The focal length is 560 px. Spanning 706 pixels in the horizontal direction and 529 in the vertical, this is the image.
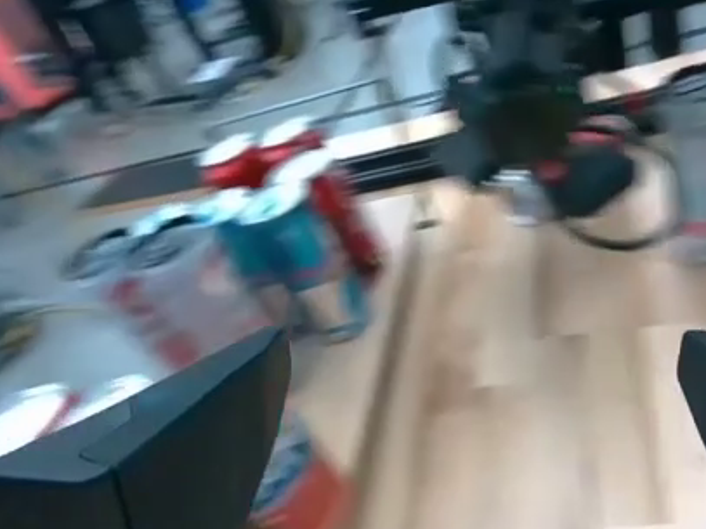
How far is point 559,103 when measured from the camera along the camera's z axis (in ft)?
0.996

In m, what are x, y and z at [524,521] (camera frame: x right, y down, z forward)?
(0.112, 0.166, 0.353)

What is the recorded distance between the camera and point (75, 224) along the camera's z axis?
3.520 meters

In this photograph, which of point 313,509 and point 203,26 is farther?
point 203,26

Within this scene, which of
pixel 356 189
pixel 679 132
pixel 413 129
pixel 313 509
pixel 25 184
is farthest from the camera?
pixel 25 184

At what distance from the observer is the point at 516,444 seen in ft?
1.293

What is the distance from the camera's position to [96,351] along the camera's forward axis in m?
2.407

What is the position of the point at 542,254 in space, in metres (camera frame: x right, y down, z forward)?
(0.184, -0.010, 0.527)

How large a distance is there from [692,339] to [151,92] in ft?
16.353

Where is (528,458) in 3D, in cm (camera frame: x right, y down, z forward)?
(12.3, 13.6, 38.2)

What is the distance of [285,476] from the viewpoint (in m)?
0.315

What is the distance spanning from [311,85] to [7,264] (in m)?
2.057

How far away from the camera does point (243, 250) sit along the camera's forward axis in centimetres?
44.0

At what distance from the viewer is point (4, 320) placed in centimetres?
289.9

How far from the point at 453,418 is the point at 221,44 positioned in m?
4.668

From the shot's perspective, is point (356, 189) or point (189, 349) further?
point (356, 189)

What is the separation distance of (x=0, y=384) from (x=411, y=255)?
246.9 cm

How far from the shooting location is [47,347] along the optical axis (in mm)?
2586

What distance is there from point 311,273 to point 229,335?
7.4cm

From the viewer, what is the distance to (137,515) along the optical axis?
0.066 meters

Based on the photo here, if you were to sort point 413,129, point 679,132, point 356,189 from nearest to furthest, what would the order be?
point 679,132, point 356,189, point 413,129

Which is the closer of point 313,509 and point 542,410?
point 313,509

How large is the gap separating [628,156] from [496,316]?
0.180 m
